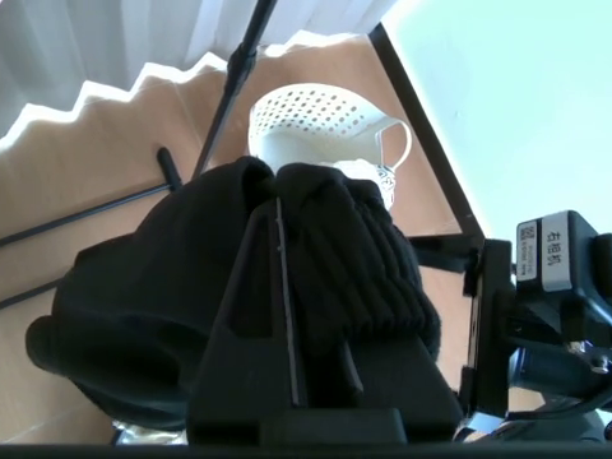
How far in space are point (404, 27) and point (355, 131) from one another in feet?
1.834

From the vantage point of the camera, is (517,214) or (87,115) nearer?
(87,115)

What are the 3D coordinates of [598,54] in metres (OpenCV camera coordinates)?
(0.738, -0.445, 1.122)

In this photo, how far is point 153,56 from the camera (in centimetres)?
124.2

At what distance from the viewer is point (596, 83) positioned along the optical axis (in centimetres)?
114.9

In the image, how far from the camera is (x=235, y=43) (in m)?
1.338

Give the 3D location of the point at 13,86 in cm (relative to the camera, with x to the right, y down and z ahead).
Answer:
(-76.2, -37.5, 100.9)

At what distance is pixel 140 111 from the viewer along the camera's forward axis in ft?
4.299

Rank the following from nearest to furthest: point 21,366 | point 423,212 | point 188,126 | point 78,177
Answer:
point 21,366 → point 78,177 → point 188,126 → point 423,212

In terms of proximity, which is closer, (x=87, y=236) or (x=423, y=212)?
(x=87, y=236)

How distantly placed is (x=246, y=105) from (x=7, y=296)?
95.6 centimetres

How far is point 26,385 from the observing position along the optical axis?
3.399ft

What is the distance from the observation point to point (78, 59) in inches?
41.71

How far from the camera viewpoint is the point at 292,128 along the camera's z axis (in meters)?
1.405

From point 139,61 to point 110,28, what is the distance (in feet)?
0.673

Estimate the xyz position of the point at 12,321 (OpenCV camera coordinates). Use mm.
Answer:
(-799, 252, 1054)

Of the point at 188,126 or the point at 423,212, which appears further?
the point at 423,212

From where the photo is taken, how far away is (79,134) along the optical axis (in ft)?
4.009

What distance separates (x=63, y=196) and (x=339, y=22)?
3.710 ft

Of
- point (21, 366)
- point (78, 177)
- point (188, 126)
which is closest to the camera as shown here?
point (21, 366)

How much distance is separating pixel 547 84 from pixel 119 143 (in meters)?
1.283

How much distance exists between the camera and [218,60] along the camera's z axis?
141.4 centimetres

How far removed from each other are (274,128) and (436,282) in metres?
0.820
